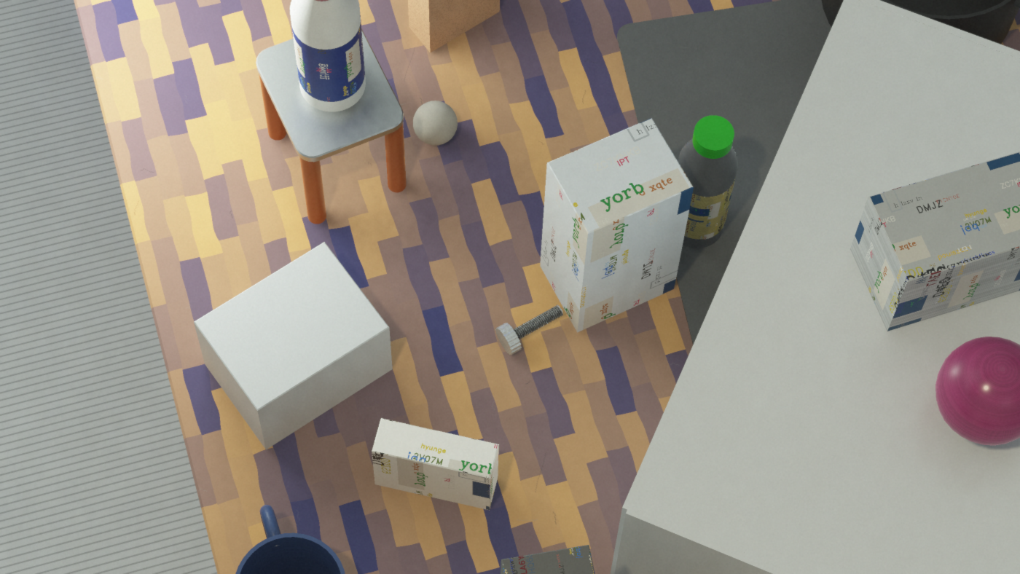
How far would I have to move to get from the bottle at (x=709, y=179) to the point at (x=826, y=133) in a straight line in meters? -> 0.2 m
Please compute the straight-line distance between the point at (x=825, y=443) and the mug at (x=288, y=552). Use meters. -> 0.4 m
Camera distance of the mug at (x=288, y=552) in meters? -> 1.6 m
